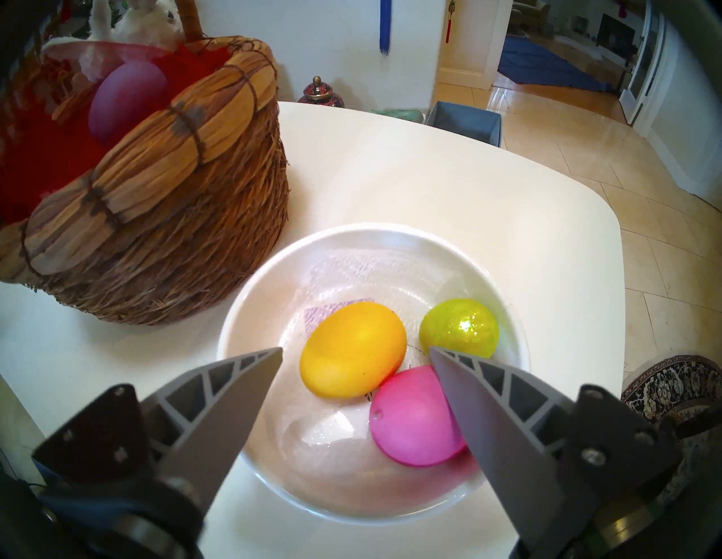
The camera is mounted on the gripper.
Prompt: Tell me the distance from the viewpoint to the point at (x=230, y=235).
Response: Approximately 15.7 cm.

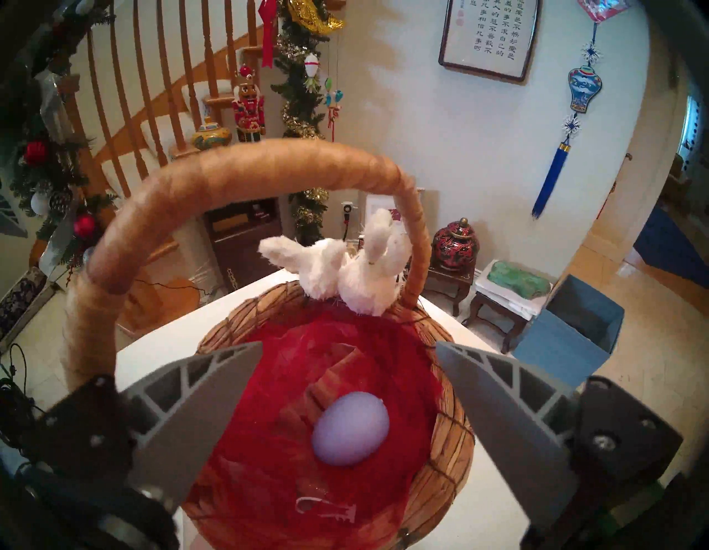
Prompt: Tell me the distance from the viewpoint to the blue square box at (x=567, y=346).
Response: Approximately 97.7 cm.

